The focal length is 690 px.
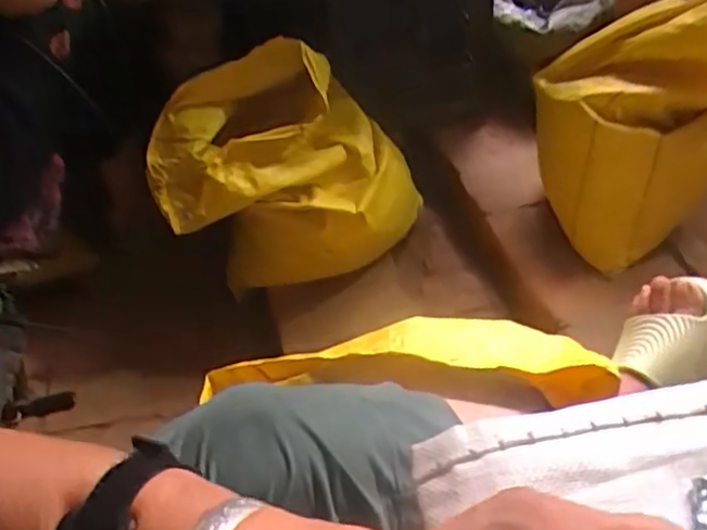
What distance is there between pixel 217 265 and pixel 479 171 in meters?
0.49

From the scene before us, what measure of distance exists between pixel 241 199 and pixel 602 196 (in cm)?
53.2

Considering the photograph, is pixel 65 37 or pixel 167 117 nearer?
pixel 65 37

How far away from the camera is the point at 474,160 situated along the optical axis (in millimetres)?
1259

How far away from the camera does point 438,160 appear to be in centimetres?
129.5

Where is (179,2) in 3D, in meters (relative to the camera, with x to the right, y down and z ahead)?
(-0.261, -0.393, 1.020)

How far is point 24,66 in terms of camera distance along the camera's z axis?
904 mm

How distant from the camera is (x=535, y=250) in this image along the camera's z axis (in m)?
1.13

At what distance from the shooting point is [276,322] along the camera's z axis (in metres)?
1.12

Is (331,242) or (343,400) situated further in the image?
(331,242)

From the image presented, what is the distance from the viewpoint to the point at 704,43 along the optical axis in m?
0.94

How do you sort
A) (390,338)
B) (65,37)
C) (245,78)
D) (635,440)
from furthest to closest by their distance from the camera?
1. (245,78)
2. (65,37)
3. (390,338)
4. (635,440)

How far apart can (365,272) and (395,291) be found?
57 mm

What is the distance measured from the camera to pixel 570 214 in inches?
42.57

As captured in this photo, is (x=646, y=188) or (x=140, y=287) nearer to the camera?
(x=646, y=188)

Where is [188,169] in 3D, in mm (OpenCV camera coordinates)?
(-237, -136, 976)

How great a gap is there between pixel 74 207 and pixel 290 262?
16.41 inches

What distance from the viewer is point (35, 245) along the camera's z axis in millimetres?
826

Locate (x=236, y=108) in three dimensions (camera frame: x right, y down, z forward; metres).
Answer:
(-0.172, -0.229, 0.999)

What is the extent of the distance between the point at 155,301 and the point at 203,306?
0.10 metres

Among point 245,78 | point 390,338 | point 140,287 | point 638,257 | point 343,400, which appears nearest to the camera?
point 343,400

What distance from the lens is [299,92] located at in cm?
100.1

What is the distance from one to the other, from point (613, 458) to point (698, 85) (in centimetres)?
83.8
